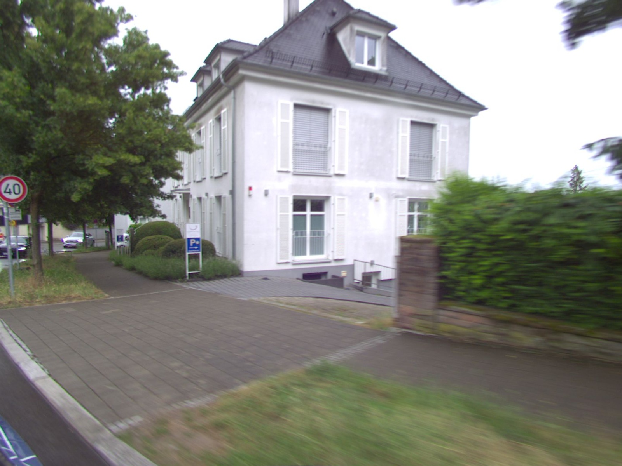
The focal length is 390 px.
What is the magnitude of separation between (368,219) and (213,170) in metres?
6.46

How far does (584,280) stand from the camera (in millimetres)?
4389

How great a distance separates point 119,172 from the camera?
9.14 meters

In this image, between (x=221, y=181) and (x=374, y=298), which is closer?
(x=374, y=298)

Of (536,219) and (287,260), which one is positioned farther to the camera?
(287,260)

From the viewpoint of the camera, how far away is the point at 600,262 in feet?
14.0

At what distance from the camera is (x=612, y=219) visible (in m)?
4.25

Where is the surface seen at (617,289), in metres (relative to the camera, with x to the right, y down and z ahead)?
(3.38, 0.60, 4.34)

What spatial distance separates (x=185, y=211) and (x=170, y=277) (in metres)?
10.1

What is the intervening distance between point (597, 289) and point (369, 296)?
7.85m

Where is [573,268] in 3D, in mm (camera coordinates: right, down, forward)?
(2994, 400, 4489)

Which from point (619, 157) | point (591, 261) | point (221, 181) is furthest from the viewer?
point (221, 181)

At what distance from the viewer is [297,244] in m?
13.4

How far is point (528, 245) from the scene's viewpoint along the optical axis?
491 cm

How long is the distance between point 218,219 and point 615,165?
42.3ft

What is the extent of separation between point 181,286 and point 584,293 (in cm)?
929

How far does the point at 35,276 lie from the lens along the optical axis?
12336 millimetres

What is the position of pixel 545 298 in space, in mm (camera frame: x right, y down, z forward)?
(2860, 779, 4799)

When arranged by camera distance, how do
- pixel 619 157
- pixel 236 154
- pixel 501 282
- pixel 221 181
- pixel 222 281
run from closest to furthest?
pixel 501 282 → pixel 619 157 → pixel 222 281 → pixel 236 154 → pixel 221 181

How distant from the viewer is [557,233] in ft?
15.3

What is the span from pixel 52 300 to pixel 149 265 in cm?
428

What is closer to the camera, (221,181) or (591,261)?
(591,261)

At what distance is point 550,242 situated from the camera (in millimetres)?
4693
